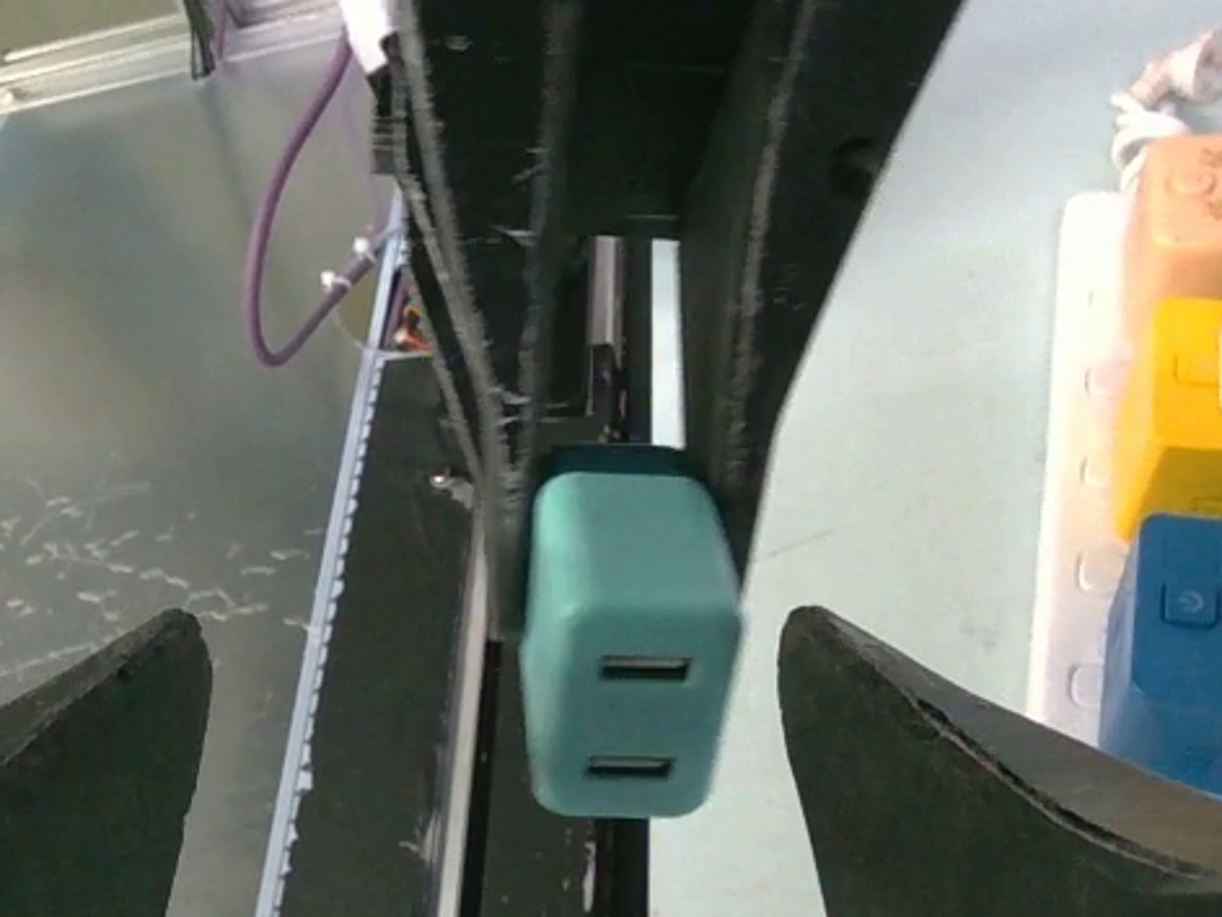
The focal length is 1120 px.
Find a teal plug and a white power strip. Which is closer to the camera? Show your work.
Teal plug: at (633, 633), depth ≈ 14.5 cm
White power strip: at (1091, 356), depth ≈ 45.6 cm
Depths: 14.5 < 45.6
Answer: teal plug
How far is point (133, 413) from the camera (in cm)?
60.4
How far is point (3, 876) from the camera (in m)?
0.090
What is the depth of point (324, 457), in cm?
54.3
